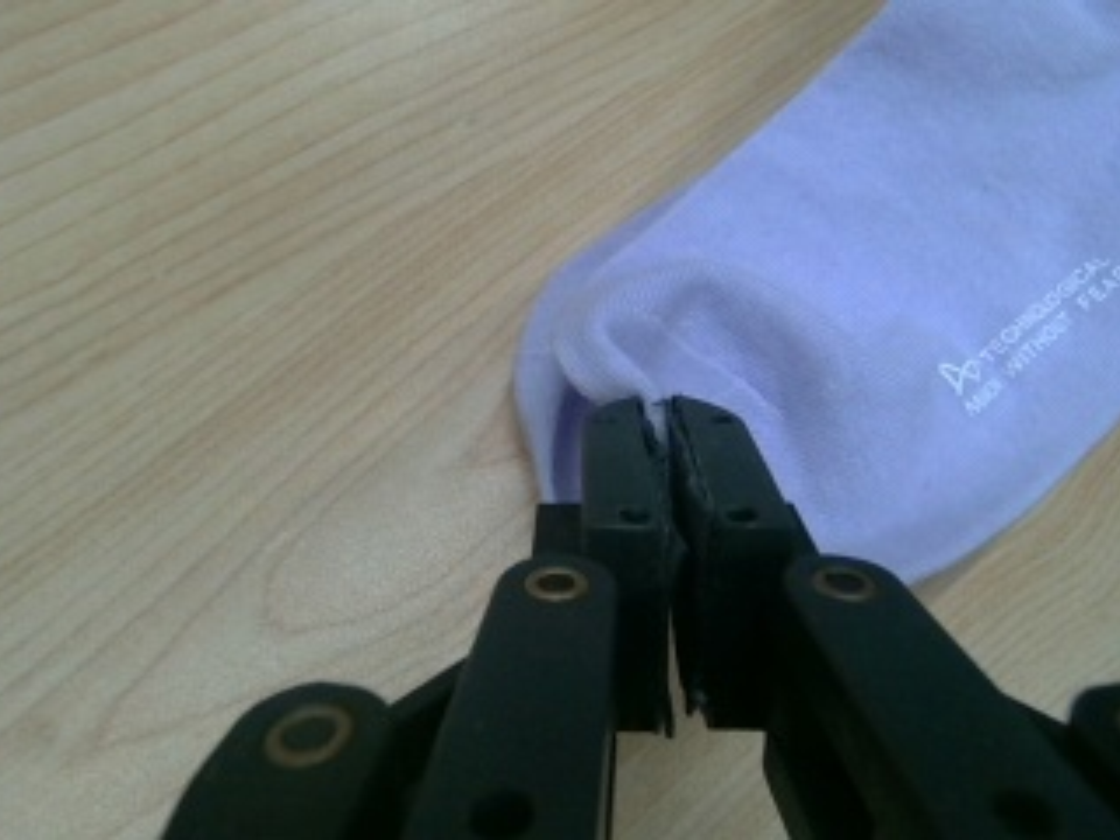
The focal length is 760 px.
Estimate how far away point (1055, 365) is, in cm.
14.3
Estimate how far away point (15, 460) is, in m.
0.127
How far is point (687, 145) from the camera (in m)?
0.167
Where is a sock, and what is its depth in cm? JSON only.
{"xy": [925, 285], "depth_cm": 14.4}
